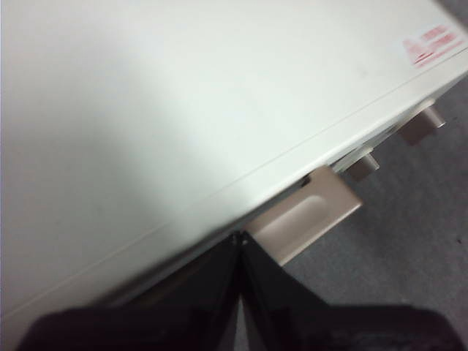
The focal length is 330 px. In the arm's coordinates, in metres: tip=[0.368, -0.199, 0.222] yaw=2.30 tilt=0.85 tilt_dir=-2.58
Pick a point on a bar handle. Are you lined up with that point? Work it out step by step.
Bar handle: pixel (307, 219)
Where the gripper would land if lowered vertically: (238, 259)
Offset right in the picture ≈ 0.033 m
Offset up in the picture ≈ 0.022 m
Picture right, in the arm's axes = (cos(yaw), sin(yaw)) = (cos(2.30), sin(2.30)) = (-0.666, 0.746)
Picture up, in the arm's axes = (-sin(yaw), cos(yaw)) = (-0.746, -0.666)
Move = offset right * picture right + offset up * picture up = 0.033 * (-0.666, 0.746) + 0.022 * (-0.746, -0.666) = (-0.038, 0.010) m
Goal = tip + move = (0.368, -0.199) + (-0.038, 0.010) = (0.330, -0.189) m
Length of the move = sqrt((-0.038)^2 + 0.010^2) = 0.039 m
Lined up (within 0.02 m)? 0.039 >= 0.02, so no
